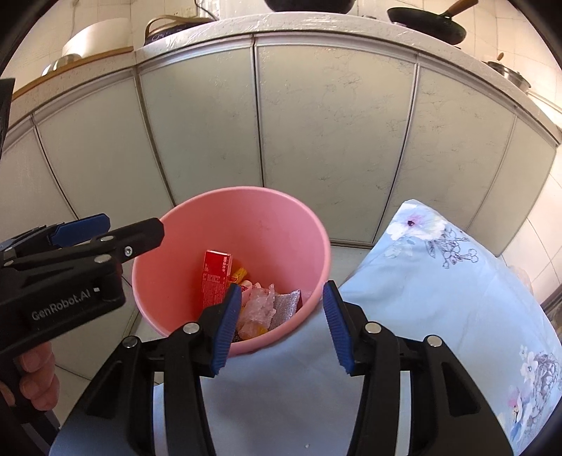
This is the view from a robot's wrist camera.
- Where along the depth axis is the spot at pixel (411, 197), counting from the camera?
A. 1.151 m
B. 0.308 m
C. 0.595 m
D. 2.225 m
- C.
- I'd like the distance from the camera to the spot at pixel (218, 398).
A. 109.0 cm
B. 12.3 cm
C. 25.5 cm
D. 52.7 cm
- B.
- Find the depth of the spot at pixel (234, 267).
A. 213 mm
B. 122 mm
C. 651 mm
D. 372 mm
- D.
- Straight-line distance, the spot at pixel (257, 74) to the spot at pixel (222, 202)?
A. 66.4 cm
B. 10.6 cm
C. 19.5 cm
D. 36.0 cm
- D.
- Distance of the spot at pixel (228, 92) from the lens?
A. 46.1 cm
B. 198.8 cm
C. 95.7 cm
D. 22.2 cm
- A.
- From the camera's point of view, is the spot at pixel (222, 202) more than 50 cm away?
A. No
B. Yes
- A.
